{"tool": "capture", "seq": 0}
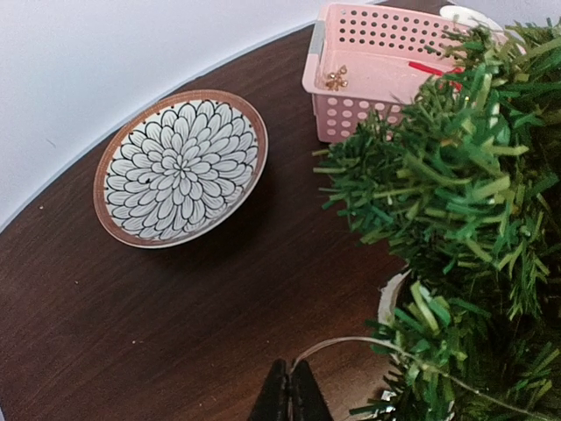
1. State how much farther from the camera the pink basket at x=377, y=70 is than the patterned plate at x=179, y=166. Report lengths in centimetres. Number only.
5.4
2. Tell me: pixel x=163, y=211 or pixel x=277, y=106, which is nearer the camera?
pixel x=163, y=211
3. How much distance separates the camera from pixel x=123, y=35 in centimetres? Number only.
31.0
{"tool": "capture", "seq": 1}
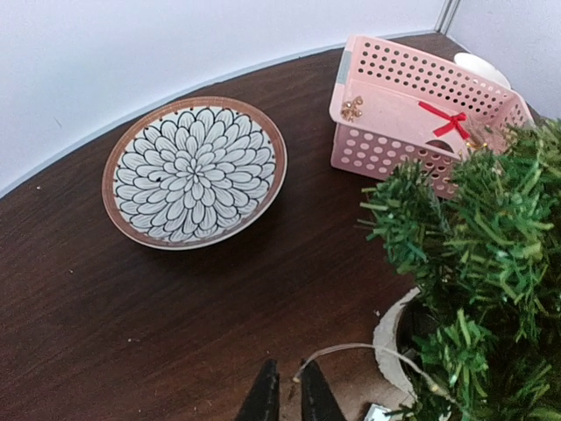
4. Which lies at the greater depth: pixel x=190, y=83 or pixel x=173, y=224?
pixel x=190, y=83
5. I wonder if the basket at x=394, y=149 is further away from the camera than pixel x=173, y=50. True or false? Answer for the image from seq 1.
False.
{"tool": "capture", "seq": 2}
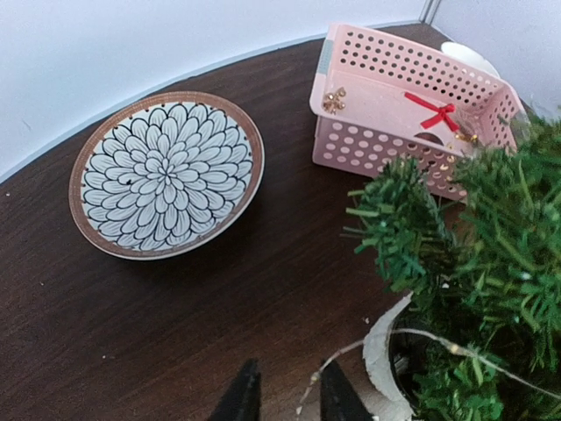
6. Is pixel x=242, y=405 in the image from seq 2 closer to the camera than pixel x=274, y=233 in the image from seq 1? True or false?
True.
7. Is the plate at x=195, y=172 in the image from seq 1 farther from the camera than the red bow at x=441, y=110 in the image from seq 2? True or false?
False.
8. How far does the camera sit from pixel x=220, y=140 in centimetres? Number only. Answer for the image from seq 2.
31.2
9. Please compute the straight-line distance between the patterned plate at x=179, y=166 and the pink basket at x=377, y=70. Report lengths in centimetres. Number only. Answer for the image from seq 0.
29.7
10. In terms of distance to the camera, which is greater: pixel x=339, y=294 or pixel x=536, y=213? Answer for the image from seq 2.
pixel x=339, y=294
